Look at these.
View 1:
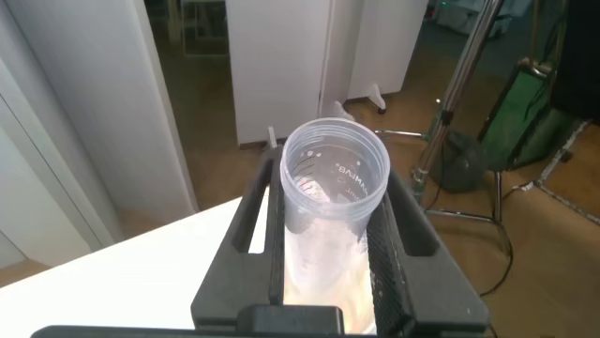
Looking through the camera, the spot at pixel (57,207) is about 705 mm away.
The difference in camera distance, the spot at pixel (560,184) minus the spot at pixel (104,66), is 684 mm.
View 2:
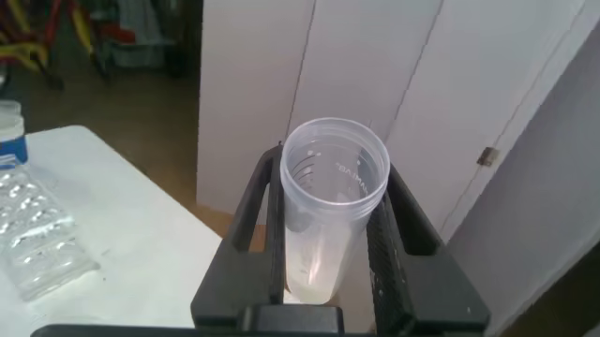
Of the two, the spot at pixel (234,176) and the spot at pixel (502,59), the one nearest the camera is the spot at pixel (502,59).
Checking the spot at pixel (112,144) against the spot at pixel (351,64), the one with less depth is the spot at pixel (351,64).
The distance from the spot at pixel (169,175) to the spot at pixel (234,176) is 642 mm.
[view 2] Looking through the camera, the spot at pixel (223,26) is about 1124 mm away.
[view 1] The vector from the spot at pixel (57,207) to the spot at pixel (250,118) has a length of 817 mm.
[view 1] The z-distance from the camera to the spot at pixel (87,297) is 250 mm.
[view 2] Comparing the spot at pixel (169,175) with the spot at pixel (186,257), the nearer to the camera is the spot at pixel (186,257).
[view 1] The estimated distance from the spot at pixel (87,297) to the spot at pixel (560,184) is 1833 mm.
